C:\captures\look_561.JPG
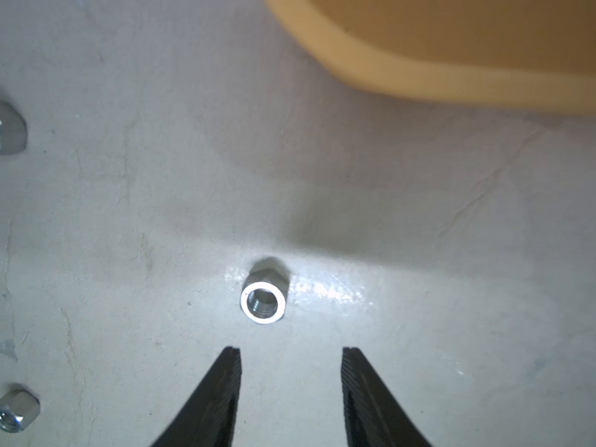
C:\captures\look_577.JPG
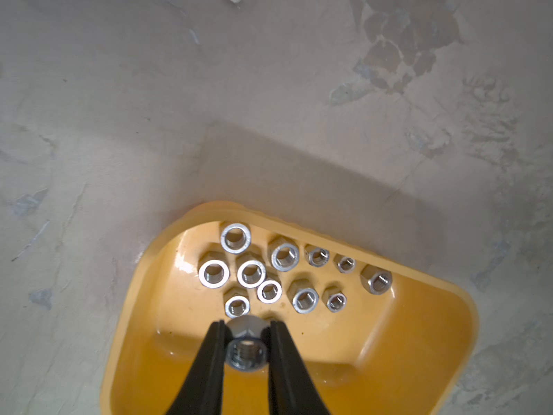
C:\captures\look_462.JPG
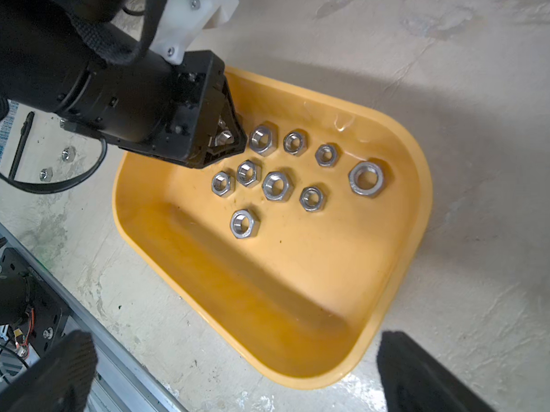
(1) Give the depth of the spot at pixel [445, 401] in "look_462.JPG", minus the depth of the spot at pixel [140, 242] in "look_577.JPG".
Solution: -9.1 cm
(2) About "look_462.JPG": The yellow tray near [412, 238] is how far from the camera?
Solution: 17.3 cm
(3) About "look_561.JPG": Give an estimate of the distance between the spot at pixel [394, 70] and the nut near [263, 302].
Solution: 11.9 cm
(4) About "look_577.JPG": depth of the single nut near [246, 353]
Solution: 8.9 cm
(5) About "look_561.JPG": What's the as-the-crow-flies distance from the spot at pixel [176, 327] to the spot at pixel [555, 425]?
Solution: 23.2 cm
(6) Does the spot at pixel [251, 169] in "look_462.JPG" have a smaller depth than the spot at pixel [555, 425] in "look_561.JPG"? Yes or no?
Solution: no
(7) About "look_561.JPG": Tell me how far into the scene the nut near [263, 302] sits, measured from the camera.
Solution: 13.9 cm
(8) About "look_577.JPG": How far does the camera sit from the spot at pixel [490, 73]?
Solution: 21.2 cm
